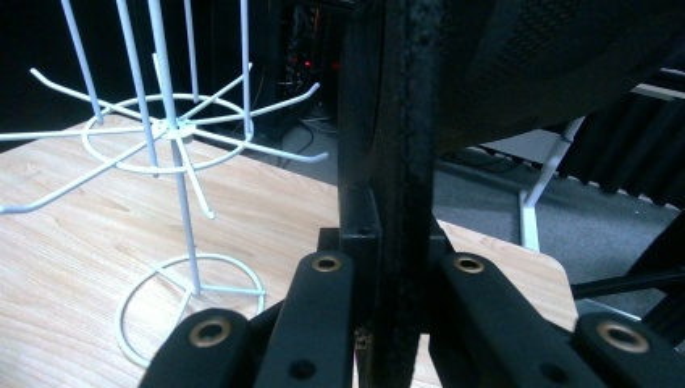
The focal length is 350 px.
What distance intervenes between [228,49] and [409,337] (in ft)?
5.131

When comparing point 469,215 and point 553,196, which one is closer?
point 469,215

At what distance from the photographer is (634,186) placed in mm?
2005

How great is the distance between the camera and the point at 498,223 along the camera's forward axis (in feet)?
5.272

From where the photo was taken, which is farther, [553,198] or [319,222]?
[553,198]

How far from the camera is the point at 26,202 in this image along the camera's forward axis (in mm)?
425

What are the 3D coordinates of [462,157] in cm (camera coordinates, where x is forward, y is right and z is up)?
(211.0, 73.3, 22.3)

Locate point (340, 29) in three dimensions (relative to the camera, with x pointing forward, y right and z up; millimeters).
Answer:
(1882, -6, 887)

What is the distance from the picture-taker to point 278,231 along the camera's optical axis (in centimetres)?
45.7

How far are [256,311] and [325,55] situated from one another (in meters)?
1.838

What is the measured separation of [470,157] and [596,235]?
30.02 inches

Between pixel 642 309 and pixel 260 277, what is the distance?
5.346ft

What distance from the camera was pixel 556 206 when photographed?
181.6 centimetres

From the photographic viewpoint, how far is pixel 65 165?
0.493m

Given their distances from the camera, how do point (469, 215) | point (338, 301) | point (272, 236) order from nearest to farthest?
point (338, 301), point (272, 236), point (469, 215)

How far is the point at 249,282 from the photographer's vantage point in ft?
1.266

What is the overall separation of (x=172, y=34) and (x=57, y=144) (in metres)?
0.967

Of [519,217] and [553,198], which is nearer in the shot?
[519,217]

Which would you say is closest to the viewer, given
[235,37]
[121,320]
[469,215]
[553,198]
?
[121,320]

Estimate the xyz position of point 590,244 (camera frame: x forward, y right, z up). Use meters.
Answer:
(1.583, 1.134, -0.228)

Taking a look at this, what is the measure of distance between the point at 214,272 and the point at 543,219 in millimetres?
1731

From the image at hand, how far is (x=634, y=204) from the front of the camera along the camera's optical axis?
197.5 centimetres

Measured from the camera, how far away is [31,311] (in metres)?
0.318
